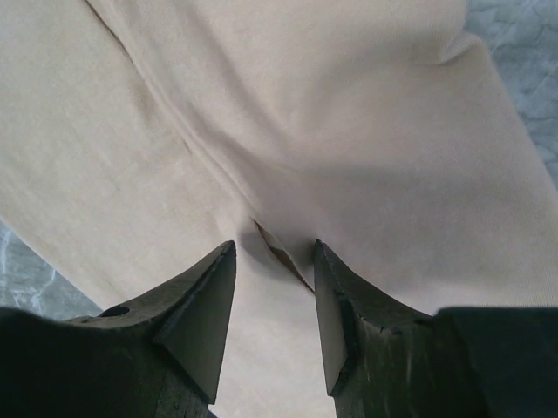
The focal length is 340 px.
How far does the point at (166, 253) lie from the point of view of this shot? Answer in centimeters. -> 17.4 cm
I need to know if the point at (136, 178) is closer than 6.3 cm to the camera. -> nope
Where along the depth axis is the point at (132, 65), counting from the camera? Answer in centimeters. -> 13.2 cm
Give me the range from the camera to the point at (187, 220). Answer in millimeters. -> 163 mm
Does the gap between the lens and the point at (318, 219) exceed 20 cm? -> nope
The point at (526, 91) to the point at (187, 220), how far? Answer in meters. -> 0.148 m
